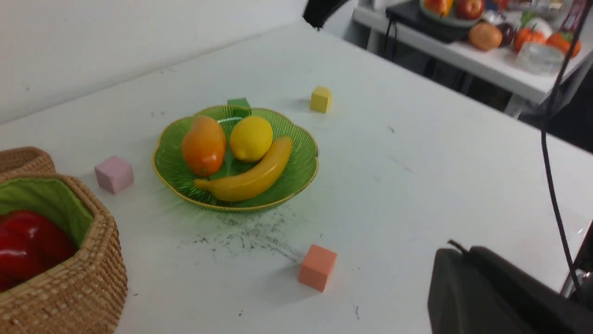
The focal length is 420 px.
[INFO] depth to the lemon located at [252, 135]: 635 mm
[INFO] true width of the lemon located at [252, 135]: 62 mm
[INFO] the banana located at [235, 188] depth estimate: 589 mm
